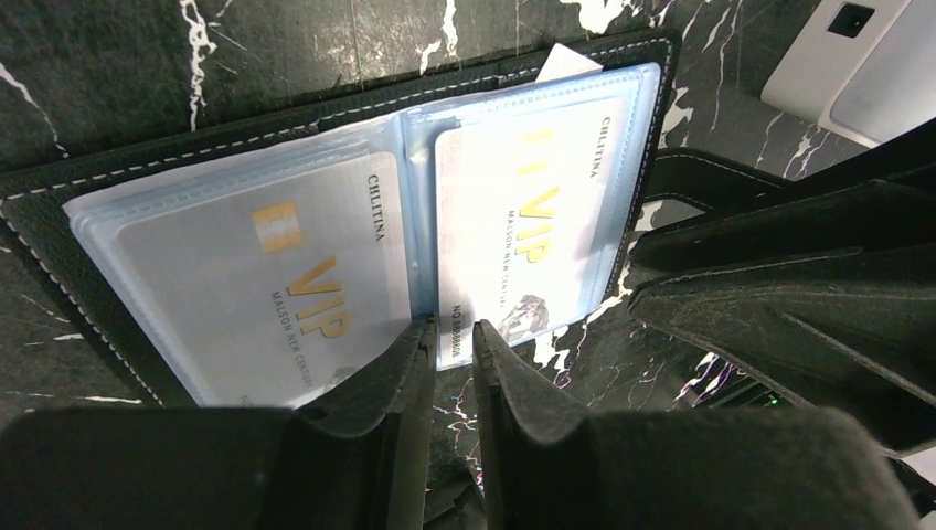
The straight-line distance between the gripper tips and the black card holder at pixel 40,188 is 10cm.
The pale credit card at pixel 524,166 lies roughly 6cm from the fingertips.
